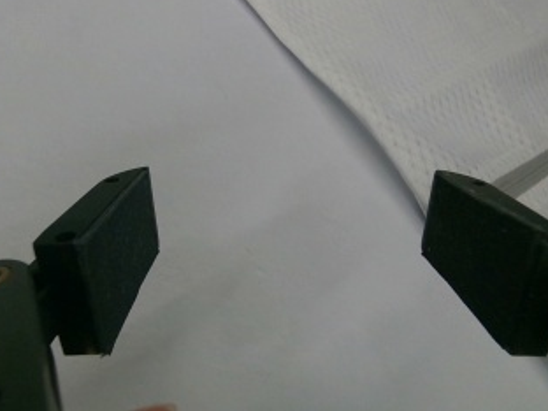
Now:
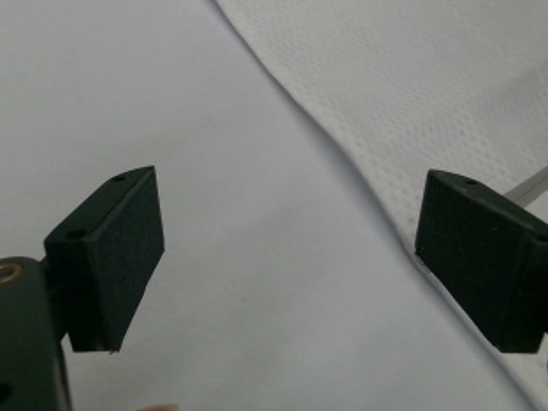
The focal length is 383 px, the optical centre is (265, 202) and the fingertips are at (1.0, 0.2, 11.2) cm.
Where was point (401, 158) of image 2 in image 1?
[418, 126]
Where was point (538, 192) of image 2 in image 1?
out of view
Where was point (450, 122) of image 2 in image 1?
[467, 91]
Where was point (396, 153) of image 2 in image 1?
[412, 121]
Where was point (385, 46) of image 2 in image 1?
[398, 15]
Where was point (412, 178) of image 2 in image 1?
[430, 145]
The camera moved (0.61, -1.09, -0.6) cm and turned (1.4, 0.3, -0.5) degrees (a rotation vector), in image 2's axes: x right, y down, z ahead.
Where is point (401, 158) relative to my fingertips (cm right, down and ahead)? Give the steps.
In image 1: (418, 126)
Lens distortion: small
Without the rotation = (418, 126) rotated by (-1.4, -0.3, 0.5) degrees = (416, 137)
Parallax in y = 137 - 158 = -21 px
Pixels from centre = 137 - 202 = -65 px
Depth = (focal length * move down - pixels from centre * move ahead) / parallax = (383 * (-1.09) - (-65) * (-0.6)) / (-21) = (-417.47 - 39) / (-21) = -456.47 / (-21) = 21.7 cm
Right of the camera = (x - centre x) * depth / focal length = (401 - 265) * 21.7 / 383 = 7.7 cm
Down from the camera = (y - centre y) * depth / focal length = (158 - 202) * 21.7 / 383 = -2.5 cm
Offset = (right, down, depth) - fingertips = (7.7, -2.5, 21.7) - (1.0, 0.2, 11.2) = (6.7, -2.7, 10.5) cm
If I closed now, would that point be between the fingertips? no
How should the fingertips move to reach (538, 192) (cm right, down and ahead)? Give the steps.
In image 1: out of view, so can't triangulate
Estimated depth ≈ 22.9 cm
Right of the camera ≈ 16.5 cm
Down from the camera ≈ -0.6 cm
Offset = (right, down, depth) - fingertips = (16.5, -0.6, 22.9) - (1.0, 0.2, 11.2) = (15.5, -0.8, 11.7) cm
If I closed now, would that point be between the fingertips? no
